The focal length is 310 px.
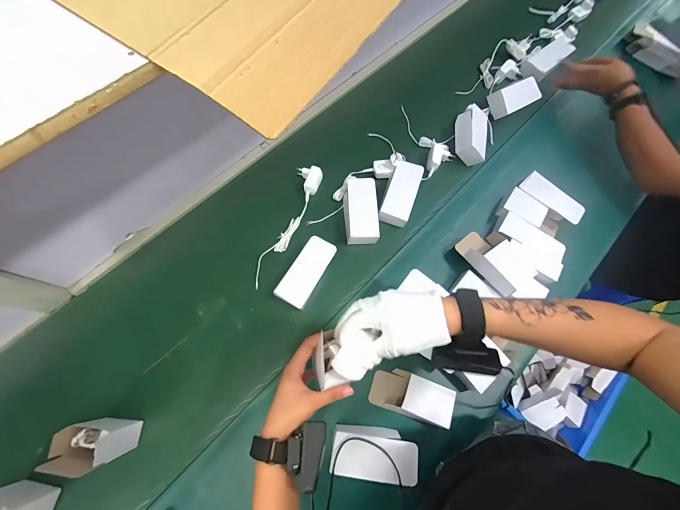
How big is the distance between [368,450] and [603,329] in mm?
397

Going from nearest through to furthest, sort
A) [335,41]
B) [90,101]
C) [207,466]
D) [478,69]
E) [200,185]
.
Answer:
[90,101], [335,41], [207,466], [200,185], [478,69]

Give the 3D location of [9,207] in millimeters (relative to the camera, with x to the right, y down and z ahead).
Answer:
(-524, -76, 486)

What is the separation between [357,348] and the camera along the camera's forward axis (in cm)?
36.5

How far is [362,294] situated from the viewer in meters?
0.65

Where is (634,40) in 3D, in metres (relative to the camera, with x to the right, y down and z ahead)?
(0.916, -0.667, 0.953)

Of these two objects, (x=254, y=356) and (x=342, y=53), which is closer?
(x=342, y=53)

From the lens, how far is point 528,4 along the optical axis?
1.07m

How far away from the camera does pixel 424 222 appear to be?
0.72 m

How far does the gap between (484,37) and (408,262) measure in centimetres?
76.8

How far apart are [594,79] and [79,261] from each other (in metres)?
1.26

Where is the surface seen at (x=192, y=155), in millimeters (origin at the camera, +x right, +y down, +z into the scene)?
(-327, -220, 681)

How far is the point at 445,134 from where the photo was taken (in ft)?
2.73

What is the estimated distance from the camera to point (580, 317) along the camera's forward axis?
30.9cm

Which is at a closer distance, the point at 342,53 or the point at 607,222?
the point at 342,53

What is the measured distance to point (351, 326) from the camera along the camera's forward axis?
37.0 centimetres

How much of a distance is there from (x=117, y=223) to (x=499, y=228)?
2.644 ft

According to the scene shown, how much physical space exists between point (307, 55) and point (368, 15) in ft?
0.25

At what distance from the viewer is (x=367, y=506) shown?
2.025ft

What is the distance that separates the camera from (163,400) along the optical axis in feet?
1.89

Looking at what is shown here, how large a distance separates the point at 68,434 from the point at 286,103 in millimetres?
581

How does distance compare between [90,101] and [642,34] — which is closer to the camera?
[90,101]

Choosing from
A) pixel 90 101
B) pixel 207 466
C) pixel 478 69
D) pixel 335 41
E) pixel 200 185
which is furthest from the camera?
pixel 478 69
